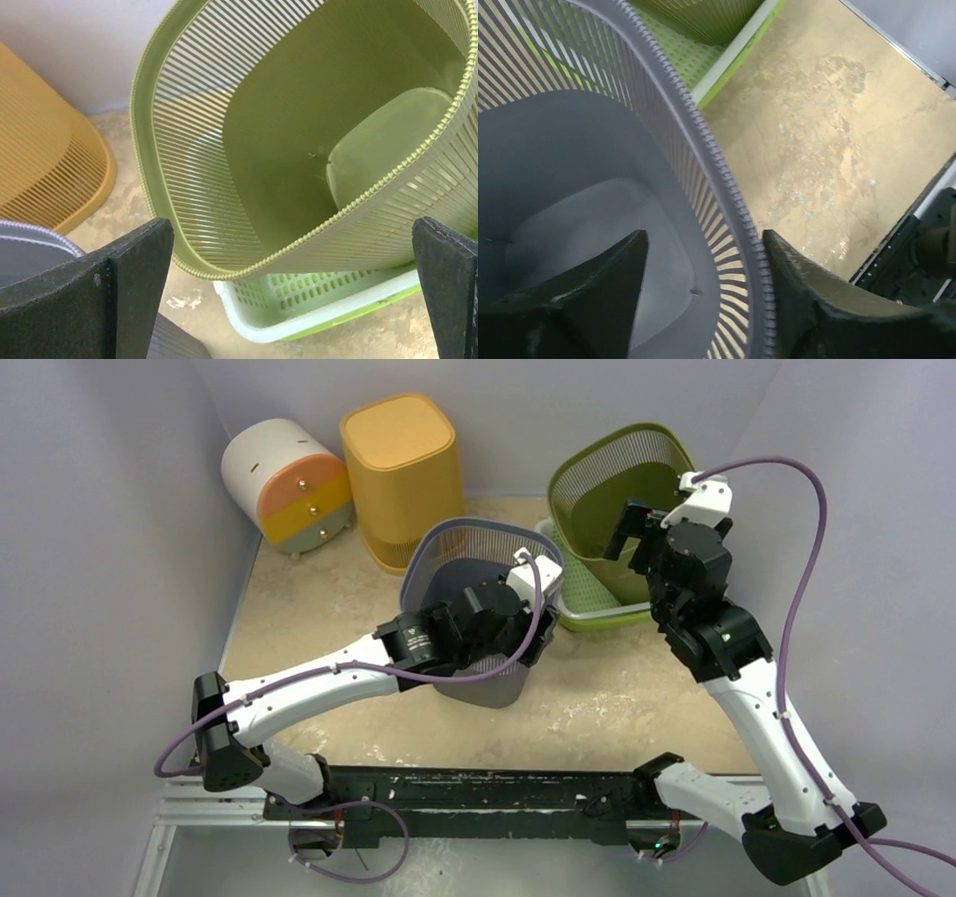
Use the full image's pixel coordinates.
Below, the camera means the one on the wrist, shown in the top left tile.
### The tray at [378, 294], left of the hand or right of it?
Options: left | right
right

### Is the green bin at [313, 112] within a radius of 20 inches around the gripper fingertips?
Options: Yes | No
Yes

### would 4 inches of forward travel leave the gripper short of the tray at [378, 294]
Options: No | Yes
No

